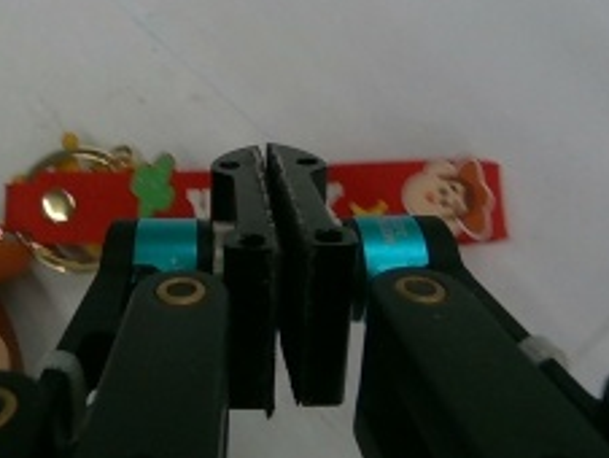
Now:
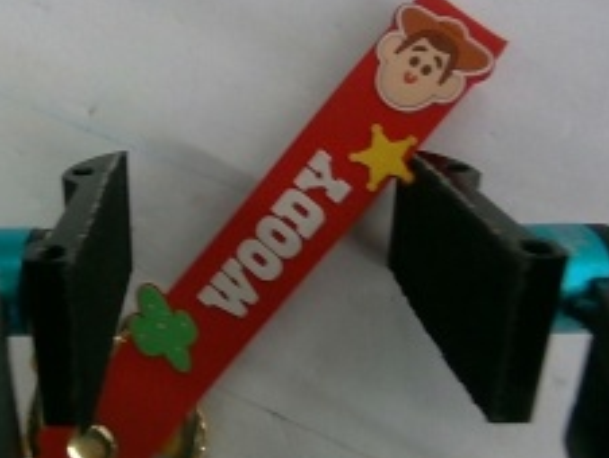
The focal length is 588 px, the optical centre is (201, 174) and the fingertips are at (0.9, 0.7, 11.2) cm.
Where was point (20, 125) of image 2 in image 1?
[98, 7]
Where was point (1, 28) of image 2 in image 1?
out of view
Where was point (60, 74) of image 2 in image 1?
out of view
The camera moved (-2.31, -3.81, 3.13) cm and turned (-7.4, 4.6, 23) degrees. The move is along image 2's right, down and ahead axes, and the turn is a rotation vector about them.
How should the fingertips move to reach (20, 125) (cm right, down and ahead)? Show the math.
Match in image 1: (98, 7)
Lens distortion: small
With the camera's turn undone = (98, 7) rotated by (7.4, -4.6, -23) degrees = (-33, -13)
Parallax in y = -13 - 125 = -138 px
Pixels from centre = -13 - 174 = -187 px
Depth = (focal length · move down - pixels from centre · move ahead) / parallax = (588 · (-3.81) - (-187) · 3.13) / (-138) = (-2240.28 - (-585.31)) / (-138) = -1654.97 / (-138) = 12.0 cm
Right of the camera = (x - centre x) · depth / focal length = (20 - 201) · 12.0 / 588 = -3.7 cm
Down from the camera = (y - centre y) · depth / focal length = (125 - 174) · 12.0 / 588 = -1.0 cm
From the fingertips = (right, down, depth) - fingertips = (-3.7, -1.0, 12.0) - (0.9, 0.7, 11.2) = (-4.6, -1.7, 0.8) cm
Is that point where the fingertips would close? maybe
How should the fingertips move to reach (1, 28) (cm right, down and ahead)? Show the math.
Match in image 1: out of view, so can't triangulate
Depth ≈ 12.0 cm
Right of the camera = (x - centre x) · depth / focal length = (1 - 201) · 12.0 / 588 = -4.1 cm
Down from the camera = (y - centre y) · depth / focal length = (28 - 174) · 12.0 / 588 = -3.0 cm
From the fingertips = (right, down, depth) - fingertips = (-4.1, -3.0, 12.0) - (0.9, 0.7, 11.2) = (-5.0, -3.7, 0.8) cm
Is that point where the fingertips would close? no
